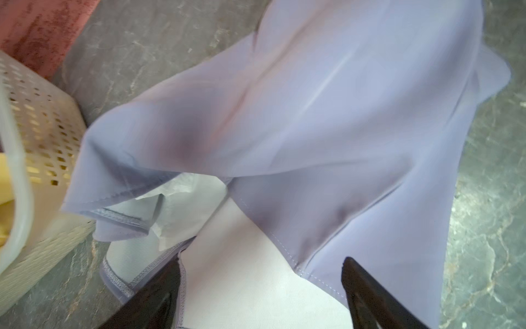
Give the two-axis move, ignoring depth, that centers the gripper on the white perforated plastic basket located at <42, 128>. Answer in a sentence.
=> The offset is 241 mm to the left and 28 mm up.
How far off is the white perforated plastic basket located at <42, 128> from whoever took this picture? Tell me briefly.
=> Roughly 204 mm.
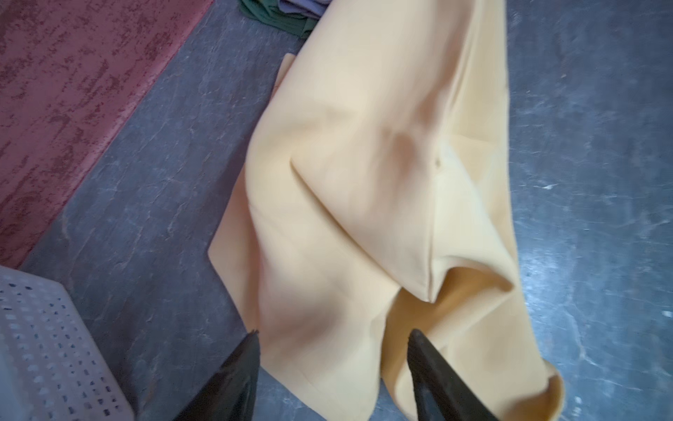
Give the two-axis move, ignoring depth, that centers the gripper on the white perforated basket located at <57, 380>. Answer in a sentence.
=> The offset is 232 mm to the left and 122 mm down.
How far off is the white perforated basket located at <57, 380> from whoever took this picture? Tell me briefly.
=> Roughly 198 mm.
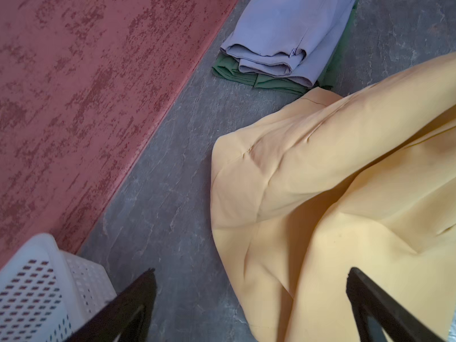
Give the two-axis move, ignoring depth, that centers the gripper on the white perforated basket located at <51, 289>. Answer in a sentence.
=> The offset is 324 mm to the left and 213 mm down.
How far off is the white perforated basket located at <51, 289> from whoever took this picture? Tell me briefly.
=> Roughly 309 mm.
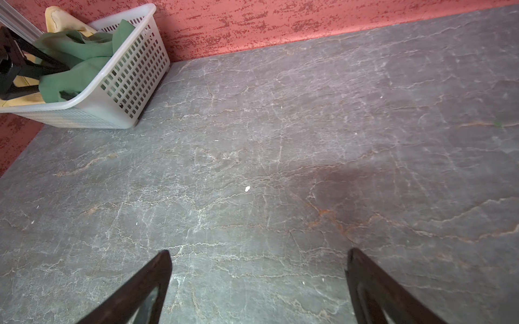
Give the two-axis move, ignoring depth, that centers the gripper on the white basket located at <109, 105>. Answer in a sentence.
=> The offset is 246 mm to the left and 27 mm up.
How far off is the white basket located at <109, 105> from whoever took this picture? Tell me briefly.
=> Roughly 300 mm.
